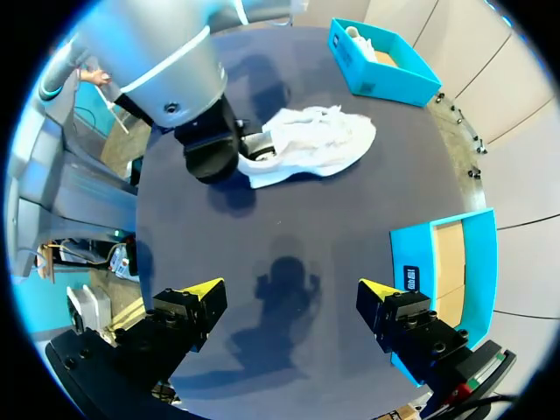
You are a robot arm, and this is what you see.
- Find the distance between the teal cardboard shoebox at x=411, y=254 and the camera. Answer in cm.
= 30.1
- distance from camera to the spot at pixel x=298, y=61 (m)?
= 0.473
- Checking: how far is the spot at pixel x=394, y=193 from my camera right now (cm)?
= 39.9
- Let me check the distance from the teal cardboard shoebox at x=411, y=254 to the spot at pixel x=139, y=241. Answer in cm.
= 64.1
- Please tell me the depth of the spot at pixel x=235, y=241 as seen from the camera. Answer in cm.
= 37.3
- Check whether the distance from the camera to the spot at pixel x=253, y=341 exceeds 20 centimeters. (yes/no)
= yes
